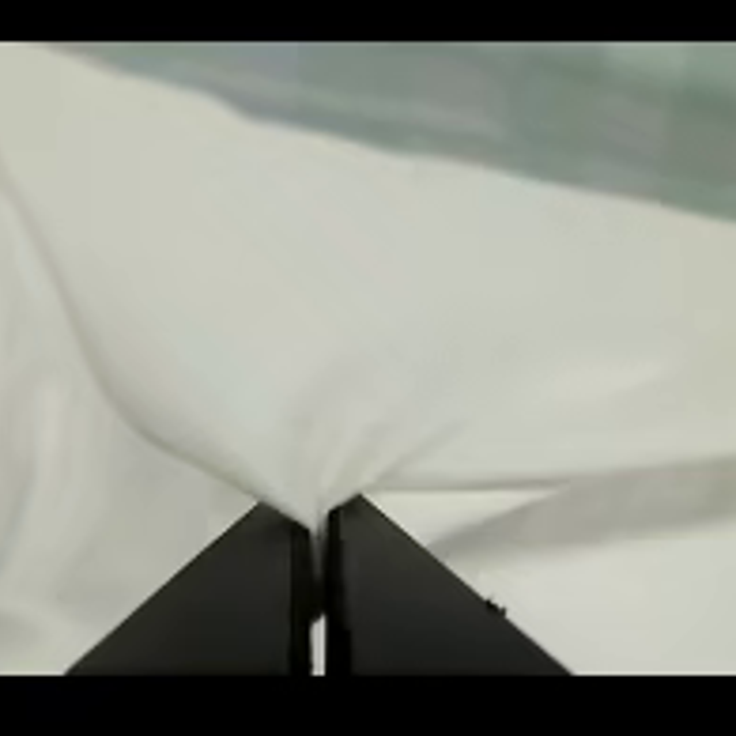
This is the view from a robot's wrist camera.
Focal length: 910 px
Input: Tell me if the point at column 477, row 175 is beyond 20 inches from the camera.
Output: nope
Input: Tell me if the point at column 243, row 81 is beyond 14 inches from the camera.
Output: nope
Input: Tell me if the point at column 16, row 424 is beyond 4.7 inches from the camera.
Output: yep
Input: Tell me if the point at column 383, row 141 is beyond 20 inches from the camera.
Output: nope
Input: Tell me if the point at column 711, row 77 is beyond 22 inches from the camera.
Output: nope
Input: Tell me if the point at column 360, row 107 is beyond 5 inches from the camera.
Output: yep
